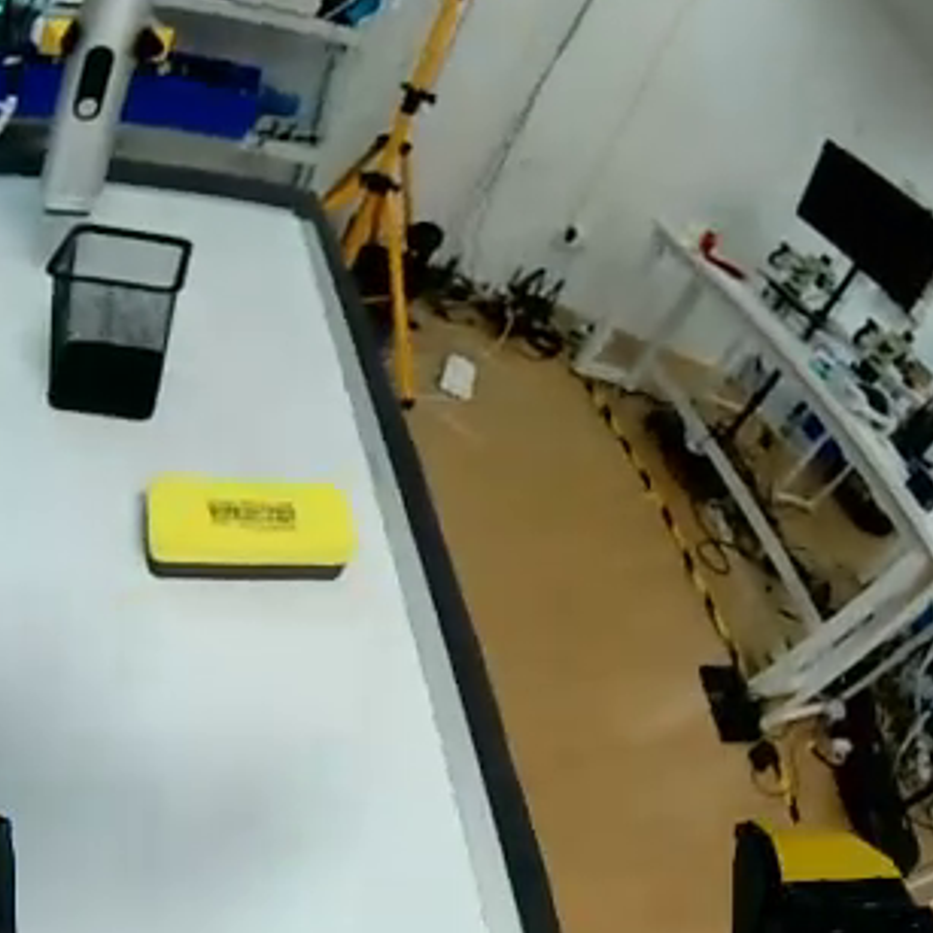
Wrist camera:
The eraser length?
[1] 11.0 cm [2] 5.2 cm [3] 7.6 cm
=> [1]
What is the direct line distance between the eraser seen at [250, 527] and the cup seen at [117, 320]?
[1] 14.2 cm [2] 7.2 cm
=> [1]
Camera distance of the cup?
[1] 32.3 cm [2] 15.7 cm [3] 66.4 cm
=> [1]
